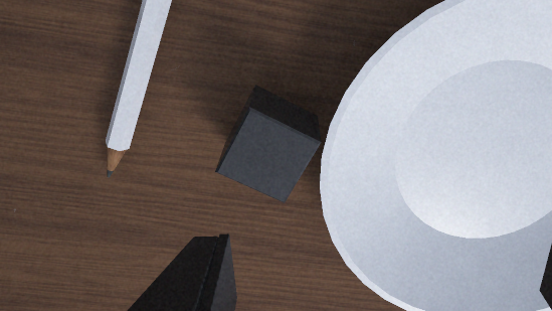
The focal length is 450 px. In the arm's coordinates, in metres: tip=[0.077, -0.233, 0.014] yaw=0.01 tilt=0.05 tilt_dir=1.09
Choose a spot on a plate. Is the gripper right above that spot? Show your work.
Plate: pixel (485, 146)
Spot straight below the gripper: (344, 112)
Offset right in the image ≈ 0.059 m
Offset up in the image ≈ -0.025 m
Image right, in the arm's axes = (cos(yaw), sin(yaw)) = (cos(0.01), sin(0.01)) = (1.000, 0.010)
Image up, in the arm's axes = (-sin(yaw), cos(yaw)) = (-0.010, 1.000)
Move = offset right × image right + offset up × image up = 0.059 × (1.000, 0.010) + (-0.025) × (-0.010, 1.000) = (0.059, -0.024) m
Goal = tip + move = (0.077, -0.233) + (0.059, -0.024) = (0.136, -0.257) m
Length of the move = √(0.059² + (-0.024)²) = 0.064 m
Lined up (within 0.02 m)? 0.064 ≥ 0.02, so no
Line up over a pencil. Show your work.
Pencil: pixel (151, 21)
Spot straight below the gripper: (344, 112)
Offset right in the image ≈ -0.067 m
Offset up in the image ≈ 0.031 m
Image right, in the arm's axes = (cos(yaw), sin(yaw)) = (cos(0.01), sin(0.01)) = (1.000, 0.010)
Image up, in the arm's axes = (-sin(yaw), cos(yaw)) = (-0.010, 1.000)
Move = offset right × image right + offset up × image up = -0.067 × (1.000, 0.010) + 0.031 × (-0.010, 1.000) = (-0.067, 0.030) m
Goal = tip + move = (0.077, -0.233) + (-0.067, 0.030) = (0.010, -0.203) m
Length of the move = √((-0.067)² + 0.030²) = 0.073 m
Lined up before moving (within 0.02 m)? 0.073 ≥ 0.02, so no
